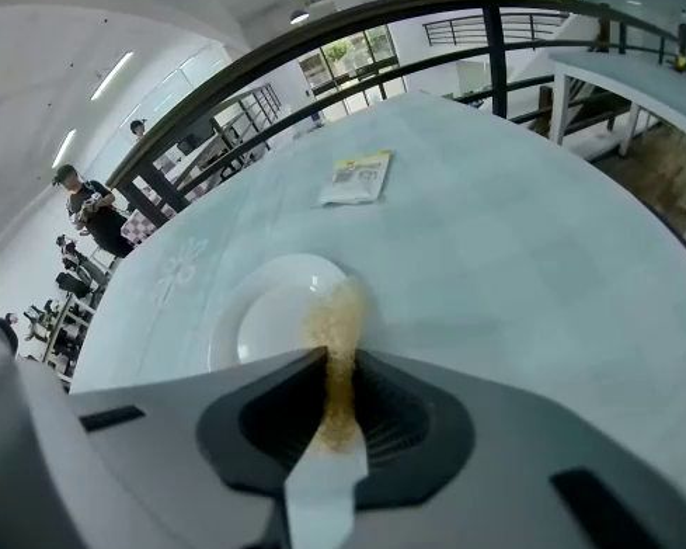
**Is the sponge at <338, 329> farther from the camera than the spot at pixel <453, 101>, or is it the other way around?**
spot at pixel <453, 101>

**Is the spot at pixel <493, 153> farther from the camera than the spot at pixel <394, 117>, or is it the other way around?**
spot at pixel <394, 117>

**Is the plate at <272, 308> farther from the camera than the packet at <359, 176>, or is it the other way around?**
packet

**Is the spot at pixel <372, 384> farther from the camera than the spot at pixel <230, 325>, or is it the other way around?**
spot at pixel <230, 325>

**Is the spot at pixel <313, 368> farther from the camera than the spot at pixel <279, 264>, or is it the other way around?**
spot at pixel <279, 264>

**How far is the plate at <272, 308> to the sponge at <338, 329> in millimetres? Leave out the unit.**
111

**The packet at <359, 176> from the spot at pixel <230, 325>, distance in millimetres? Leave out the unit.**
235

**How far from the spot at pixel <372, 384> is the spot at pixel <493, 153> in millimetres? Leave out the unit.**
273

